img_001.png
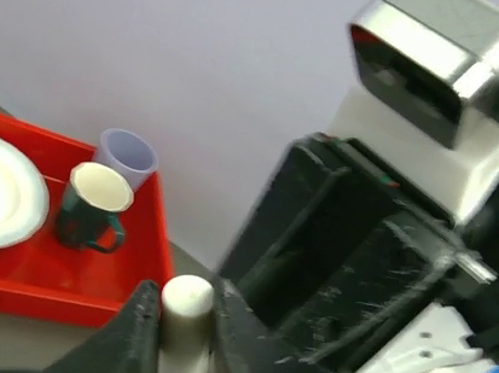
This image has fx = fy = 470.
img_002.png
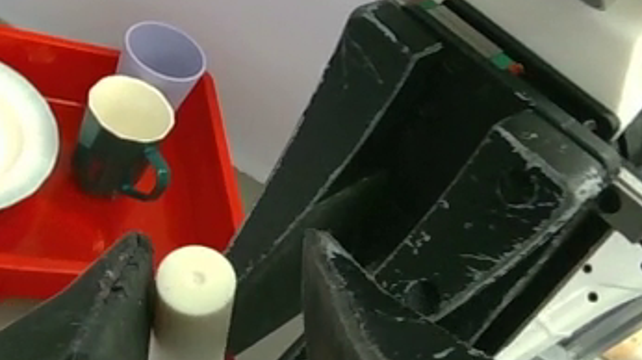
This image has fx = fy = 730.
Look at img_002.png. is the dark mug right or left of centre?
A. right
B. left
B
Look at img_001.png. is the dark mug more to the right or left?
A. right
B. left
B
